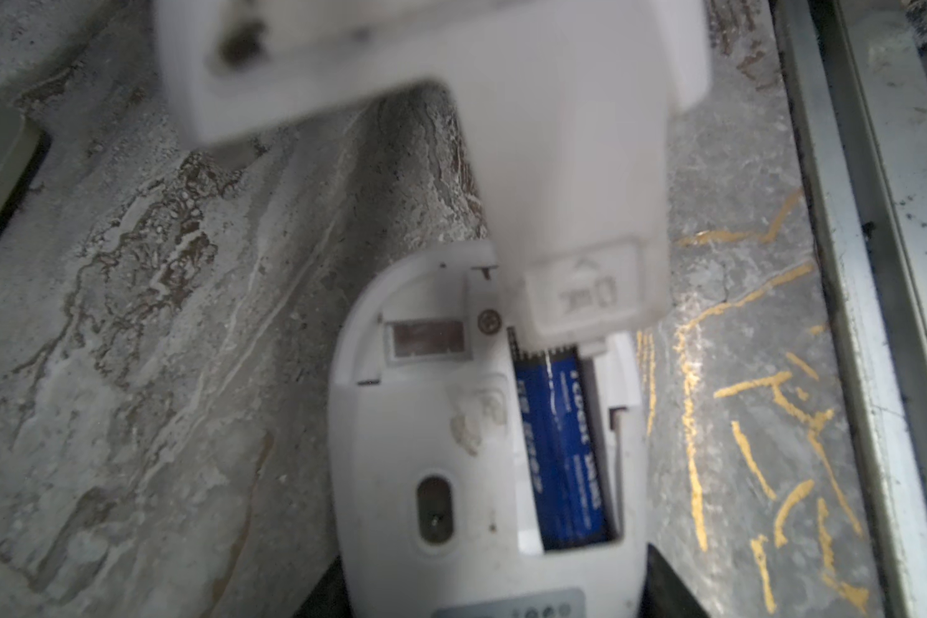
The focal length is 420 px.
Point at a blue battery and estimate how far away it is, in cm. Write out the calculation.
Pixel: (560, 447)
Opposite edges: (525, 441), (591, 431)
Apparent span = √((591 - 525)² + (441 - 431)²) = 67 px
Actual span ≈ 1.3 cm
Distance from the camera = focal length · actual span / apparent span = 420 · 1.3 / 67 = 8.1 cm
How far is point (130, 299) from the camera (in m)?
0.14
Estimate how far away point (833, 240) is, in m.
0.12
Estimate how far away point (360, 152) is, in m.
0.14
